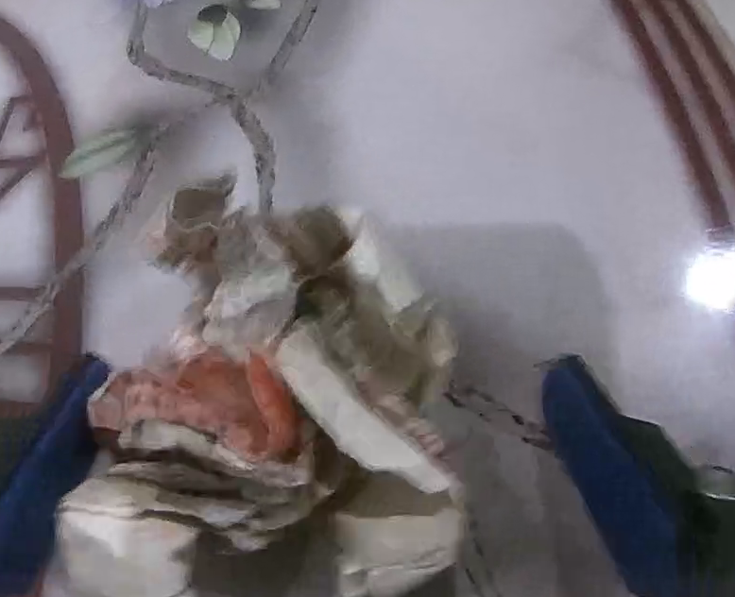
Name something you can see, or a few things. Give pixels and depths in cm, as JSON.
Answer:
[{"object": "crumpled wad", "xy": [291, 403], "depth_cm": 8.9}]

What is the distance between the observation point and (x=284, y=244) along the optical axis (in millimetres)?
107

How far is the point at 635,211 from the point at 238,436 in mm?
131

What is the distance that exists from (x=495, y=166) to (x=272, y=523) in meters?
0.118

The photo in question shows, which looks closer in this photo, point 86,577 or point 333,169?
point 86,577

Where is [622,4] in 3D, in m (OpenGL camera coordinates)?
(0.108, 0.116, -0.200)

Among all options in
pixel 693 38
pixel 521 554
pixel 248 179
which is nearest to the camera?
pixel 521 554

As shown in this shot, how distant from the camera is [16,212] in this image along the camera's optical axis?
0.158m

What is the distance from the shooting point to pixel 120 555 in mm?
75

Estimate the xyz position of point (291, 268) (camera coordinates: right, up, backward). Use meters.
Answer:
(-0.014, 0.005, -0.104)

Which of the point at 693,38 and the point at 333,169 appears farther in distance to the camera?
the point at 693,38

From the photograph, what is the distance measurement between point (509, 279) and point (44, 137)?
0.156 m

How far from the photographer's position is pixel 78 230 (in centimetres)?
15.5

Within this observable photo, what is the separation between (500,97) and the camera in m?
0.176

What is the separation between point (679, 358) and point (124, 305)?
0.485 feet

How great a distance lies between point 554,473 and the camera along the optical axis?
0.128 m

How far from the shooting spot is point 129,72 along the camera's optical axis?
0.600ft

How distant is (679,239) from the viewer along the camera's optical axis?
15.4 centimetres
